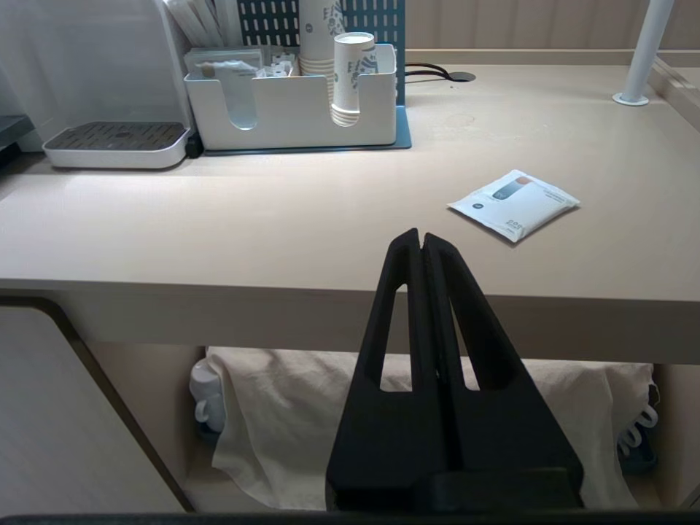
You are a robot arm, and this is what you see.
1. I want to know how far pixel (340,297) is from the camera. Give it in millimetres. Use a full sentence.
Seen from the camera, pixel (340,297) lies at a depth of 455mm.
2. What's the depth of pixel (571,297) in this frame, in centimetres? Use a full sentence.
From the viewpoint of this photo, pixel (571,297) is 42.3cm away.
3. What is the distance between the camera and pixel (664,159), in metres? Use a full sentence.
Pixel (664,159) is at a depth of 0.607m.
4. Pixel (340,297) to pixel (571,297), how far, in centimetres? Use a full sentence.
The vector from pixel (340,297) to pixel (571,297) has a length of 21.4cm.
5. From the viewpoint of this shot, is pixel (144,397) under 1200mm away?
yep
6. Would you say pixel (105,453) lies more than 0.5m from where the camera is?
yep
